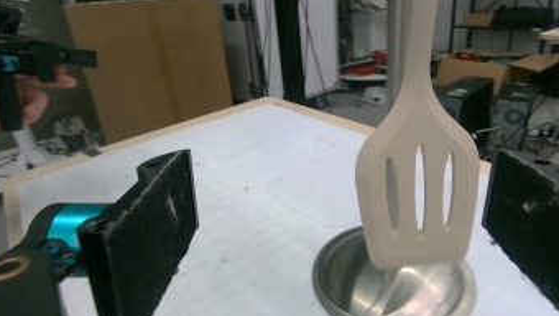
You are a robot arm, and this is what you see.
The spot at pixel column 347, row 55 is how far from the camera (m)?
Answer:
3.103 metres
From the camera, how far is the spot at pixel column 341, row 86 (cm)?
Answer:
299.4 centimetres
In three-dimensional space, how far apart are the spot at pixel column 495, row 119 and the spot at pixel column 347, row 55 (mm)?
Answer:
1724 millimetres
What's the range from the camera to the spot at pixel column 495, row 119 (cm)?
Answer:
159.1 centimetres
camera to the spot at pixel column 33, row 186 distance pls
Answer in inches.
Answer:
23.4 inches
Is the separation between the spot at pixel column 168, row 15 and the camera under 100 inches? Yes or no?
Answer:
yes
